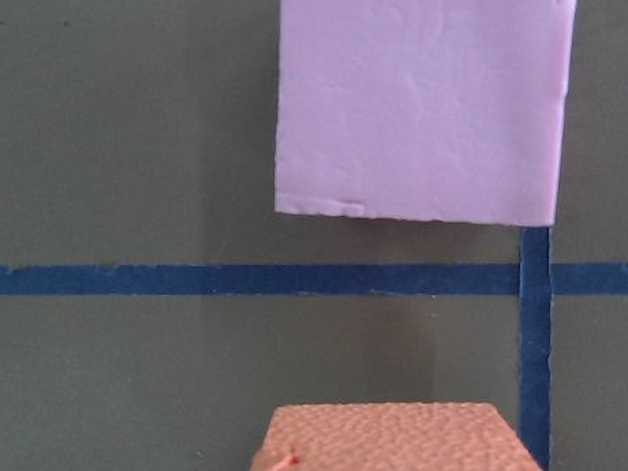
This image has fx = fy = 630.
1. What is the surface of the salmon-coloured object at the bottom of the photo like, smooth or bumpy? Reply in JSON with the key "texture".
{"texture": "bumpy"}
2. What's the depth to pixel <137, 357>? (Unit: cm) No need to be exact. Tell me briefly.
Roughly 21 cm.
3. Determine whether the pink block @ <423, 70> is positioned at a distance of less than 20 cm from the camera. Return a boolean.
true
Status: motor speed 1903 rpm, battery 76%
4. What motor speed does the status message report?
1903 rpm
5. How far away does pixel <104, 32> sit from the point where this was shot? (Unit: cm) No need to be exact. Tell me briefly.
Looks like 20 cm.
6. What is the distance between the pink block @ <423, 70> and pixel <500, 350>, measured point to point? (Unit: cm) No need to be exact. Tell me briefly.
Around 10 cm.
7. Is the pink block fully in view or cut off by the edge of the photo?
Cut off at the top
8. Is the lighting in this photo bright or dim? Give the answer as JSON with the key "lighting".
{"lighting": "dim"}
